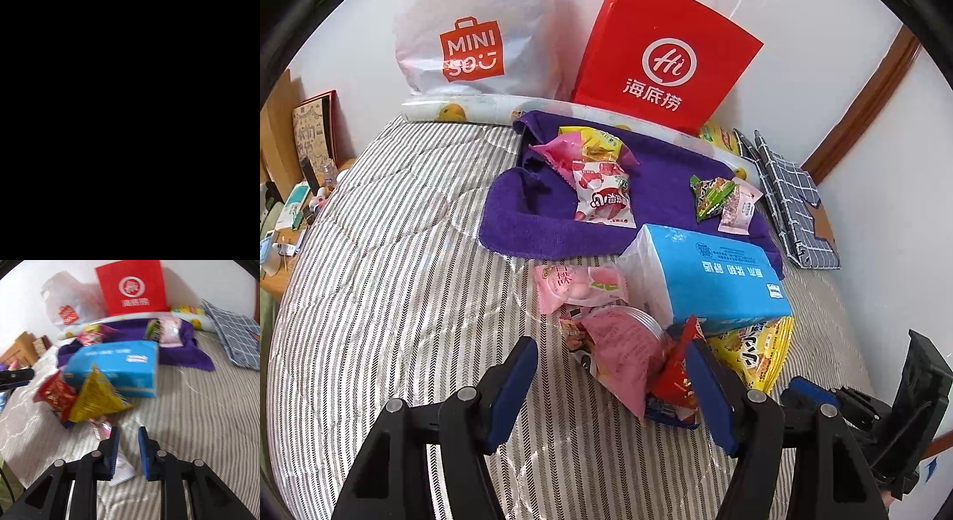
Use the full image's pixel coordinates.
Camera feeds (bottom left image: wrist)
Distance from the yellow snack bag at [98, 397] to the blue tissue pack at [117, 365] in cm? 5.2 cm
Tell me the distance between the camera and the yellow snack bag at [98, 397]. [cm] 14.2 cm
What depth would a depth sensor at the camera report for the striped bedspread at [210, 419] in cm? 14.8 cm
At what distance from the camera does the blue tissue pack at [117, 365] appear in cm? 16.5 cm
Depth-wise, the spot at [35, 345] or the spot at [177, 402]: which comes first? the spot at [177, 402]
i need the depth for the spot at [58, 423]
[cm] 18.8 cm
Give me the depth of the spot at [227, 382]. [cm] 18.3 cm
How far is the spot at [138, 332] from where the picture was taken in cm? 34.7 cm
